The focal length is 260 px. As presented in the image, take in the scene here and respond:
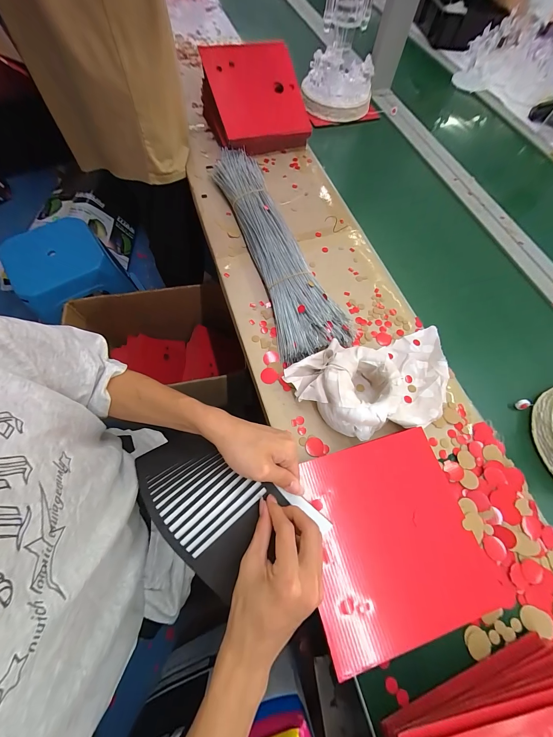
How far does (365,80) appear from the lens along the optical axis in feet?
2.328

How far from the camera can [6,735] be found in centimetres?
13.7

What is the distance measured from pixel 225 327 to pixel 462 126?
4.143 feet

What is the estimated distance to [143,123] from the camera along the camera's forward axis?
0.564 metres

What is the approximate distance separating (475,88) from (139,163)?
1.082 m

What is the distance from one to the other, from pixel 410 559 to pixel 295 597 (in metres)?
0.194

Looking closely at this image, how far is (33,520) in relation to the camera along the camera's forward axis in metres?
0.174

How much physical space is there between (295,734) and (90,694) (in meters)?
0.289

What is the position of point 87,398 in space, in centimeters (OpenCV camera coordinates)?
(-23.5, 3.8, 33.0)

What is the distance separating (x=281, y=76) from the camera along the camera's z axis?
2.015 feet

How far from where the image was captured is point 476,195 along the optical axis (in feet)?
2.266

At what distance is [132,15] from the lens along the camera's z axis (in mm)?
434

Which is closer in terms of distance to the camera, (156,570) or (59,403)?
(59,403)

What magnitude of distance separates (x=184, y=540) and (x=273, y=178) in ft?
2.529

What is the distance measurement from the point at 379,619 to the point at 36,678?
31.7 cm

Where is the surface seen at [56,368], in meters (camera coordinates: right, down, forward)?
(-0.237, 0.000, 0.285)

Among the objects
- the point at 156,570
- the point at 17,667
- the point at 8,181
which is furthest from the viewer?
the point at 8,181

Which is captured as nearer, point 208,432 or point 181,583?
point 208,432

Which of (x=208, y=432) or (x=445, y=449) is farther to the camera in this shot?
(x=445, y=449)

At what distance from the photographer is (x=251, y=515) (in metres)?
0.299

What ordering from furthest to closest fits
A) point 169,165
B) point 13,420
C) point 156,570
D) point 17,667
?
point 169,165
point 156,570
point 13,420
point 17,667

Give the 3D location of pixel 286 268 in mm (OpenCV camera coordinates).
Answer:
(18, -184, 484)

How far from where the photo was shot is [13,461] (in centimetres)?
17.5
